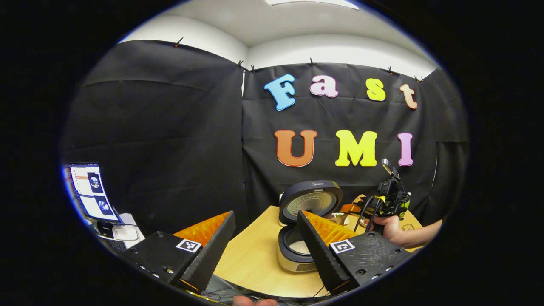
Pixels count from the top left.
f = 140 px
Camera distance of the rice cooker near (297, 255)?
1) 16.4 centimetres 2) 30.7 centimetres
2)
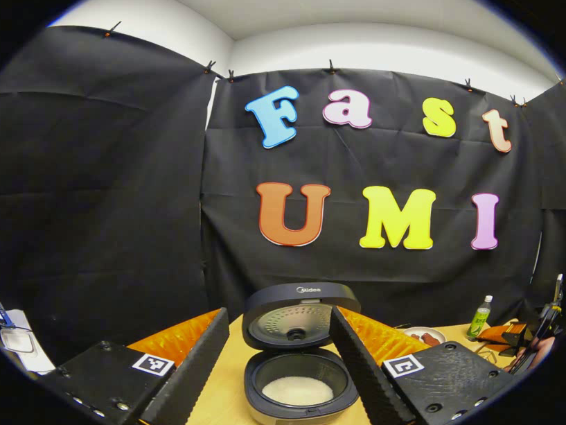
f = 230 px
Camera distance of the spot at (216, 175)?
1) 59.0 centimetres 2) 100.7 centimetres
2)
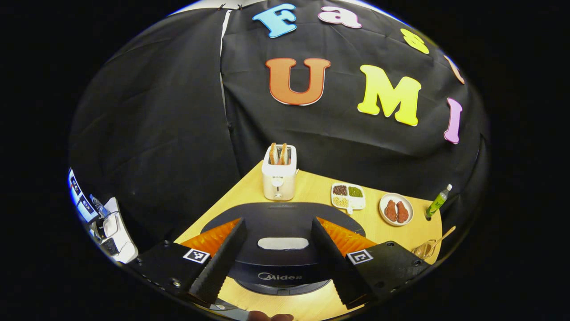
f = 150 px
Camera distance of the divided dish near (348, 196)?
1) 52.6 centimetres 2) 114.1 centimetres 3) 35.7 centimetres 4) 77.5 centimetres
1)
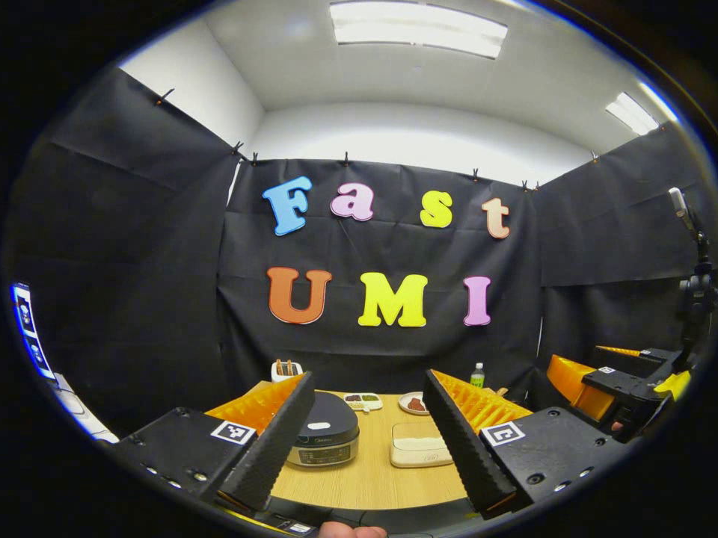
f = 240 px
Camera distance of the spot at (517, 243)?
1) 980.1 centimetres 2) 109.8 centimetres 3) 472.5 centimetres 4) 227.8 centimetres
2)
